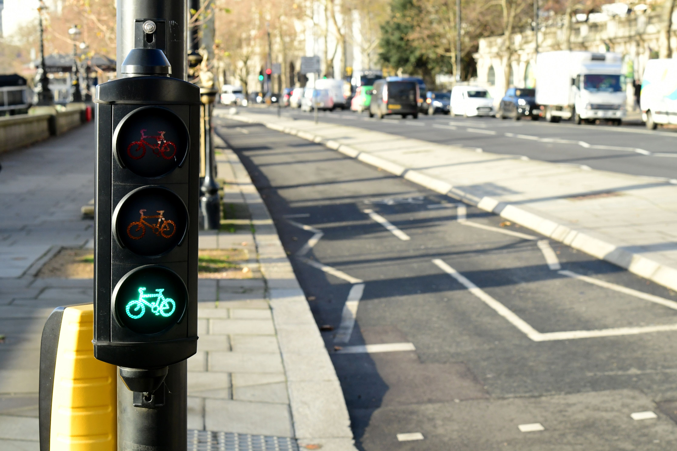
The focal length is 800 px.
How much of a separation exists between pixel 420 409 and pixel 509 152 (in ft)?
59.5

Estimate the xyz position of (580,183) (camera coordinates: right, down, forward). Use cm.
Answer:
(449, -78, 1491)

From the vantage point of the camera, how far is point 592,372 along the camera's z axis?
566 centimetres

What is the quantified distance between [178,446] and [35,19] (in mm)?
41501

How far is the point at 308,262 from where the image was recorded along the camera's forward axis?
9672 mm

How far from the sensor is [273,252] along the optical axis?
31.8 ft

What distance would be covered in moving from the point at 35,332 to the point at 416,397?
2921 mm

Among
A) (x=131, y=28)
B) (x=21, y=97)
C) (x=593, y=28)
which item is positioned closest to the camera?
(x=131, y=28)

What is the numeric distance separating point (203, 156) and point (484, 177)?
6.09m

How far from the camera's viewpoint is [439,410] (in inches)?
201

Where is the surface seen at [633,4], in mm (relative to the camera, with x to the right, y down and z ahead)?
(16429, -12317, 44781)

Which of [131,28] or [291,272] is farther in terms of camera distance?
[291,272]

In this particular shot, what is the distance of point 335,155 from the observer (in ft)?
80.0

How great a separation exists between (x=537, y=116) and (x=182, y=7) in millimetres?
43650

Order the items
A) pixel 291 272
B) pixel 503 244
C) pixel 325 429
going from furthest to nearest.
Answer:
pixel 503 244 > pixel 291 272 > pixel 325 429

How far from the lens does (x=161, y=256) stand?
2.17 metres

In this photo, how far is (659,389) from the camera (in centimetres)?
527

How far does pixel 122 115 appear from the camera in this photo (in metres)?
2.13

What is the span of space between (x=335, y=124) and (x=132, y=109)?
37504 mm

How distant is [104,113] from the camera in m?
2.14

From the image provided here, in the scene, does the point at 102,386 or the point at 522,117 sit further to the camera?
the point at 522,117

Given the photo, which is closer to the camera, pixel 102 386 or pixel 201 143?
pixel 102 386

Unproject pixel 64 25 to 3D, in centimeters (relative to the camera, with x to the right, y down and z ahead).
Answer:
(-1343, -980, 3941)
